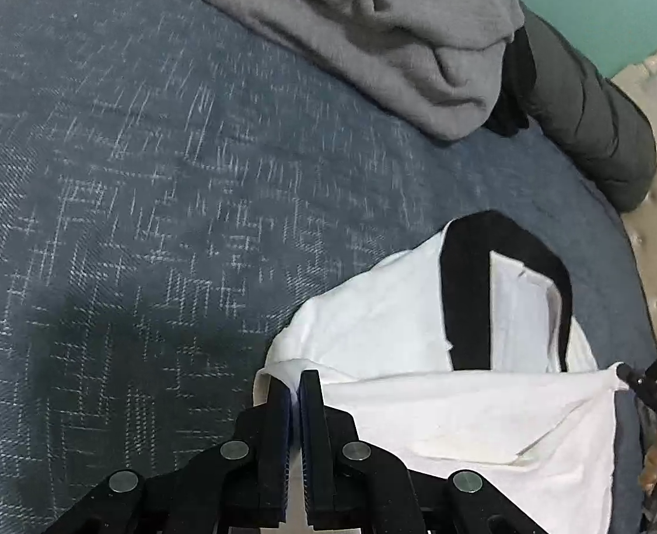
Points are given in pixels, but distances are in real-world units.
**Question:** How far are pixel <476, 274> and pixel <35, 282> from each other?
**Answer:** Roughly 24.9 centimetres in a straight line.

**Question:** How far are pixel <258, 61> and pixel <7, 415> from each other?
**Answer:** Roughly 24.0 centimetres in a straight line.

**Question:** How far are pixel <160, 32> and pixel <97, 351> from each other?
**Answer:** Roughly 19.4 centimetres in a straight line.

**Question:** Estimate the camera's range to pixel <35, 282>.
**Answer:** 9.8 centimetres from the camera.

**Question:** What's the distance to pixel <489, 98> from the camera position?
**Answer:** Roughly 31.1 centimetres.

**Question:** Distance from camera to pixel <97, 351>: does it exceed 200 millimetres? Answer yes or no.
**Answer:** no

